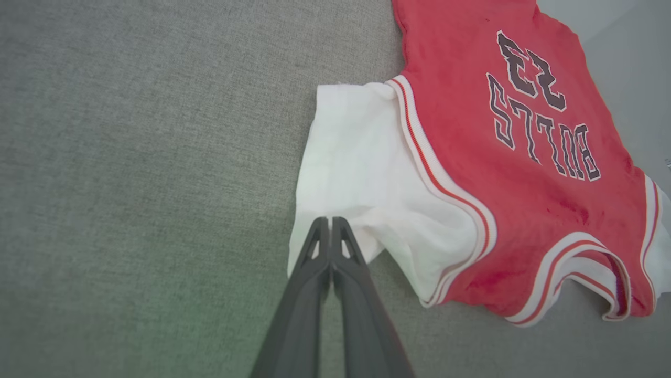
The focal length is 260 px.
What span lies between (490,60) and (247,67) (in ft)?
0.638

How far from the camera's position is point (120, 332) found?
0.100 m

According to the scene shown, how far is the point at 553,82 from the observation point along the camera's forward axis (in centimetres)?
24.3

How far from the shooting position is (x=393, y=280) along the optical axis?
0.148 m

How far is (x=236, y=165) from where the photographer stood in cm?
12.8

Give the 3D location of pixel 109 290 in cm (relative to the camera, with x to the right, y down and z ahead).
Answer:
(-9.3, 4.5, 10.2)

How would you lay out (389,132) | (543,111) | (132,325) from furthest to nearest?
(543,111) → (389,132) → (132,325)

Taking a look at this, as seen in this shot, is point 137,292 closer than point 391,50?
Yes

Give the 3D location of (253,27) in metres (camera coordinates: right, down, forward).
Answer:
(-0.048, -0.092, 0.152)

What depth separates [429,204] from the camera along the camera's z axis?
139 mm

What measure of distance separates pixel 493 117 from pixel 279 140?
15.9 centimetres

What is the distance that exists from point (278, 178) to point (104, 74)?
0.098 meters

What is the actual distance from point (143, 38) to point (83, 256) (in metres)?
0.111

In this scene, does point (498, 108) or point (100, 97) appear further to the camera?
point (498, 108)

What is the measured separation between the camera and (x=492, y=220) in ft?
0.456

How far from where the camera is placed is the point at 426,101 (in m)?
0.166

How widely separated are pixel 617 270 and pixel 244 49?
0.334 metres

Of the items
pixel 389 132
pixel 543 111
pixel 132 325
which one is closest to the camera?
pixel 132 325

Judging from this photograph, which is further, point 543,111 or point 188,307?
point 543,111

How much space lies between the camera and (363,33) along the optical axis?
17.9cm

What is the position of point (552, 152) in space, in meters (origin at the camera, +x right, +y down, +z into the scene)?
(0.180, -0.024, 0.207)

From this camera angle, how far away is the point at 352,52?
0.557ft

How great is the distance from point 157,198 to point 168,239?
0.019 m
